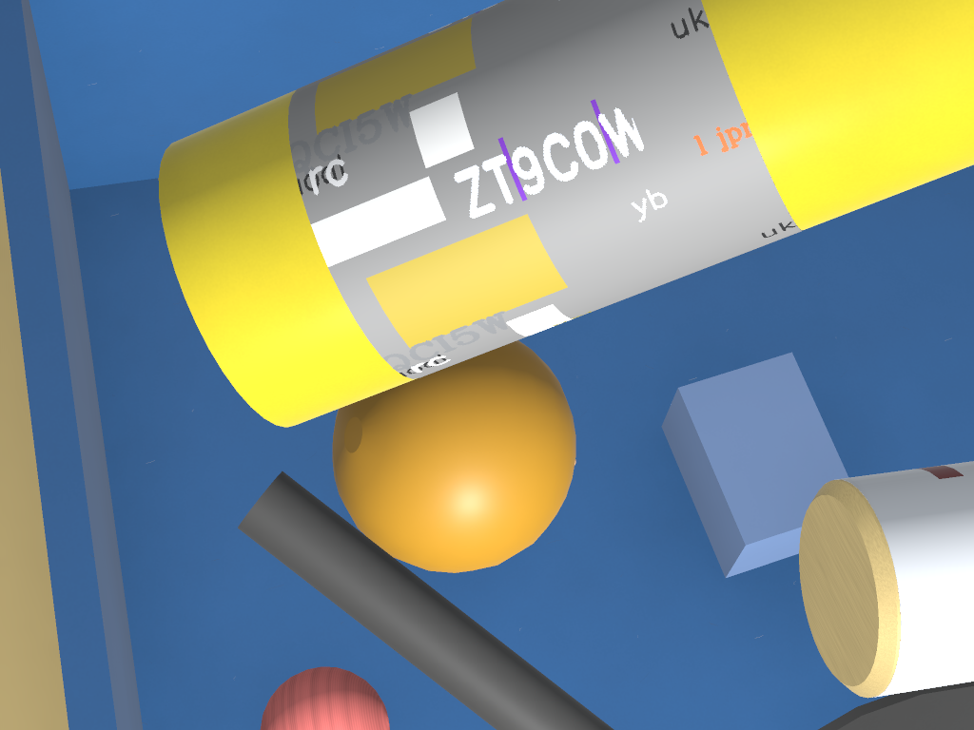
Are the camera and the block near [751, 459] less than 0.3 m apart?
No
Tell me the distance between the camera and the spot at pixel [503, 379]. Answer in metres.
The picture puts the spot at pixel [503, 379] at a depth of 0.604 m.
At what distance from the camera does the spot at pixel [374, 41] appear, in metres?
From the viewpoint of this photo, the spot at pixel [374, 41] is 0.681 m away.
Length of the straight line joining the spot at pixel [301, 203] and the block near [751, 459], in metres?
Measured point to point, the spot at pixel [301, 203] and the block near [751, 459] are 0.200 m apart.
Where along the depth axis is the spot at pixel [47, 123], counting from the camera, in metres?
The spot at pixel [47, 123] appears at a camera distance of 0.619 m.
